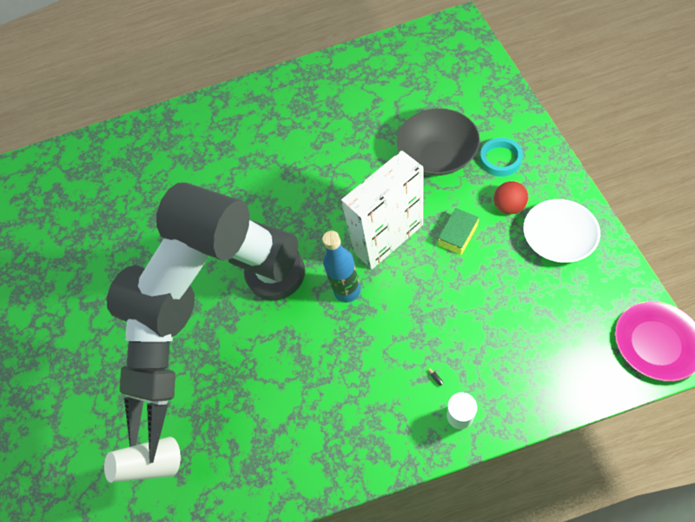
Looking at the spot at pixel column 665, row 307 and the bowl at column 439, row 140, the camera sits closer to the spot at pixel column 665, row 307.
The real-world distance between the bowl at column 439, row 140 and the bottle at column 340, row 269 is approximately 49 centimetres.
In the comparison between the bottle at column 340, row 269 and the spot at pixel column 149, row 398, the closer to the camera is the spot at pixel column 149, row 398.
